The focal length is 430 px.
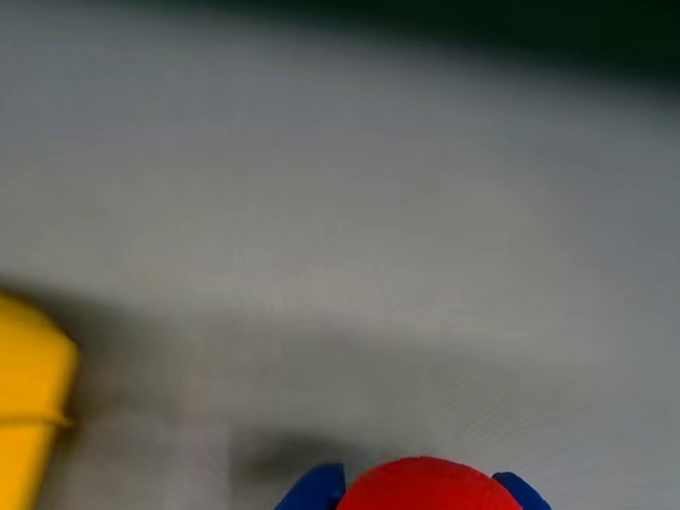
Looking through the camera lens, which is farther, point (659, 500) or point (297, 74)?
point (297, 74)

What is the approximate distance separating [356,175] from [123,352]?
0.10 meters

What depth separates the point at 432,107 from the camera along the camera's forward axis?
173mm

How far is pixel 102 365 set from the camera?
135mm

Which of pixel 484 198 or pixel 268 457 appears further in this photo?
pixel 484 198

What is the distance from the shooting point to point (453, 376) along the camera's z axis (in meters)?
0.14

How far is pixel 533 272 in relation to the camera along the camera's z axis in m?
0.15

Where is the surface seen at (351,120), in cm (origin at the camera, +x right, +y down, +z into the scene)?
(0.4, -5.2, 16.9)

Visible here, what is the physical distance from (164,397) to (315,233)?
0.07 metres

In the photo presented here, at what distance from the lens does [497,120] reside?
173 millimetres

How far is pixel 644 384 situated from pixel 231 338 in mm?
138

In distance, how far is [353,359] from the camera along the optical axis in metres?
0.14

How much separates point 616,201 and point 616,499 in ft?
0.34

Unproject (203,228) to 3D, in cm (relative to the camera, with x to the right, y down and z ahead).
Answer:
(-4.7, -0.9, 15.1)

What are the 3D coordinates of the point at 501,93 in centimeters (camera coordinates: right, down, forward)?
(6.6, -6.6, 17.7)

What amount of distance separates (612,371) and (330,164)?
122 millimetres

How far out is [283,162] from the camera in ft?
0.53

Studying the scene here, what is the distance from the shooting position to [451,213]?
15.7 centimetres

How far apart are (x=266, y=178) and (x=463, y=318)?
0.09 m

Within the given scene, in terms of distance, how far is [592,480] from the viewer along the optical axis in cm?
12.8
